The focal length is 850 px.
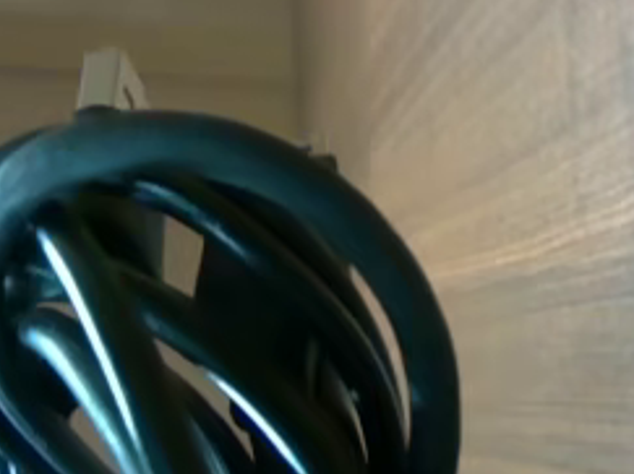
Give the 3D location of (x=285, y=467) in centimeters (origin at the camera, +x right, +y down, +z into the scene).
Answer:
(-0.3, 2.3, 8.4)

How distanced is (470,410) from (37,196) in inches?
14.56

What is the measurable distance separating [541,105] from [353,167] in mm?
337

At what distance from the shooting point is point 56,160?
91 mm

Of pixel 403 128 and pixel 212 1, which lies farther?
pixel 212 1

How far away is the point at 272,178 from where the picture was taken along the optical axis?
8.6 cm

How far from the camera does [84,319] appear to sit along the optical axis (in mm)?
87

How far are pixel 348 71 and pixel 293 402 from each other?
623 millimetres

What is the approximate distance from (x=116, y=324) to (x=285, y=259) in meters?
0.02

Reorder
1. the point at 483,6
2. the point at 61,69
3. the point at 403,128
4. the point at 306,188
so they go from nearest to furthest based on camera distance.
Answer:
1. the point at 306,188
2. the point at 483,6
3. the point at 403,128
4. the point at 61,69

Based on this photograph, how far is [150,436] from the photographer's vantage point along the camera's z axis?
80mm

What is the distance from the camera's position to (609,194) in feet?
0.97

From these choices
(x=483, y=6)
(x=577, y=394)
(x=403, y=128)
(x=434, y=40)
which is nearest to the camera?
(x=577, y=394)

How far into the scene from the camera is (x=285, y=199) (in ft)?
0.28

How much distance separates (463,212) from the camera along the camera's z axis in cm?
43.8

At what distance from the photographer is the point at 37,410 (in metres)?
0.10

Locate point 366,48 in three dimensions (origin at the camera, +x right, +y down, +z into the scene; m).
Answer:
(0.038, -0.139, 0.631)

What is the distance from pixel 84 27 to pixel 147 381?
0.89 m

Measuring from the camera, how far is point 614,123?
0.29 metres

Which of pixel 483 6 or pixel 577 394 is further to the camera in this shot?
pixel 483 6

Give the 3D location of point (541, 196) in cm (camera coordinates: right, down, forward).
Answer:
(9.3, -1.7, 34.7)

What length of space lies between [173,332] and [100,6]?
886mm
